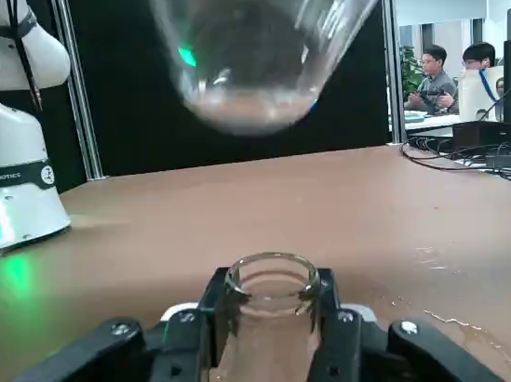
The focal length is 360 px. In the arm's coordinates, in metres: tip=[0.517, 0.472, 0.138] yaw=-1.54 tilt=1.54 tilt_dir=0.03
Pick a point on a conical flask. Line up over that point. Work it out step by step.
Conical flask: pixel (268, 335)
Where the gripper would land: (276, 286)
Gap right in the image ≈ -0.002 m
Gap up in the image ≈ -0.033 m
Image right, in the arm's axes = (cos(yaw), sin(yaw)) = (cos(-1.54), sin(-1.54)) = (0.031, -1.000)
Image up, in the arm's axes = (-sin(yaw), cos(yaw)) = (1.000, 0.031)
Move = gap right * image right + gap up * image up = -0.002 * (0.031, -1.000) + (-0.033) * (1.000, 0.031) = (-0.033, 0.001) m
New position = tip + move = (0.517, 0.472) + (-0.033, 0.001) = (0.484, 0.473) m
Length of the move = sqrt((-0.033)^2 + 0.001^2) = 0.033 m
Lined up already (within 0.02 m)? 0.033 >= 0.02, so no
